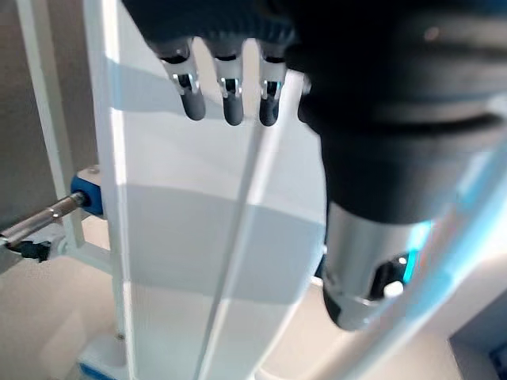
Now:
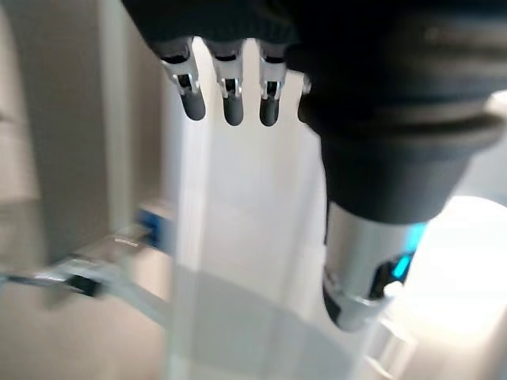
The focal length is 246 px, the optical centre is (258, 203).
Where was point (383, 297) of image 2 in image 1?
on the gripper
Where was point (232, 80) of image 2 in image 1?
on the gripper
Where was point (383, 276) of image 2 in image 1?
on the gripper
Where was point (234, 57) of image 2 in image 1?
on the gripper
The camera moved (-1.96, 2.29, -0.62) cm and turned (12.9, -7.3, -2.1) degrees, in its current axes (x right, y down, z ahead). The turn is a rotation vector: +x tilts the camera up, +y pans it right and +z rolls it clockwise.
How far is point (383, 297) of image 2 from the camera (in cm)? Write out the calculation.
Match in image 1: it moves with the camera, so can't triangulate
Depth by eye ≈ 7.2 cm
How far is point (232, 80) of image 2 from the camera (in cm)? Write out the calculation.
Match in image 1: it moves with the camera, so can't triangulate
Depth by eye ≈ 15.0 cm
